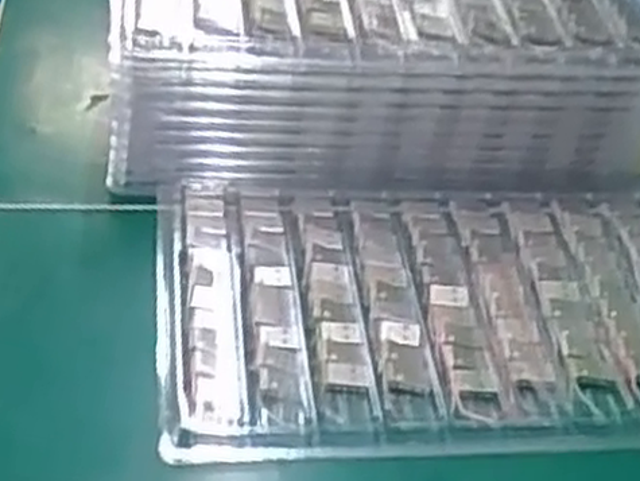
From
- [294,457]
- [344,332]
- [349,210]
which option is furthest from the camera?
[349,210]

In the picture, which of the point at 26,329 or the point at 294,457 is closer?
the point at 294,457

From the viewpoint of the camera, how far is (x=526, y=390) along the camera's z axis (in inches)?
18.32

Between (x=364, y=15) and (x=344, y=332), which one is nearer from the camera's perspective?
(x=344, y=332)

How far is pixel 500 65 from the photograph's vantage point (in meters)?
0.525

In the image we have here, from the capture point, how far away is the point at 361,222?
1.741 ft

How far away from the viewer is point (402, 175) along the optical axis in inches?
22.65

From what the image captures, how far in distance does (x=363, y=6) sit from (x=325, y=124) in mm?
68

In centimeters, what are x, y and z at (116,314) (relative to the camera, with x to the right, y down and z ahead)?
(-9.7, 3.5, 49.9)

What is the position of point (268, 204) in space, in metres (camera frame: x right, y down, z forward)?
(-0.027, -0.019, 0.544)

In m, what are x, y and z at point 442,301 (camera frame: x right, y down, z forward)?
(0.059, 0.029, 0.502)

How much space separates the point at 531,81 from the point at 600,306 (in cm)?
11.9

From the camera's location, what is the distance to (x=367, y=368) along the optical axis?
46.3 centimetres

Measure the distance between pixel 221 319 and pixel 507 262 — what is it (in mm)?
151

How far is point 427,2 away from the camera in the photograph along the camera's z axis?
561 mm

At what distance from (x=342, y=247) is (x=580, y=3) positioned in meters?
0.191

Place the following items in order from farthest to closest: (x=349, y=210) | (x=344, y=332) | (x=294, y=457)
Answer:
(x=349, y=210)
(x=344, y=332)
(x=294, y=457)

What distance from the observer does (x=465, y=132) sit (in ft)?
1.813

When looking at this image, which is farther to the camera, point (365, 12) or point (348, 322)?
point (365, 12)

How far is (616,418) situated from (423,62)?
19.2 cm

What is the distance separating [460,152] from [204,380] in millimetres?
200

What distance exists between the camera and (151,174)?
21.55 inches

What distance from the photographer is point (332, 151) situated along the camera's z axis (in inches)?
21.81
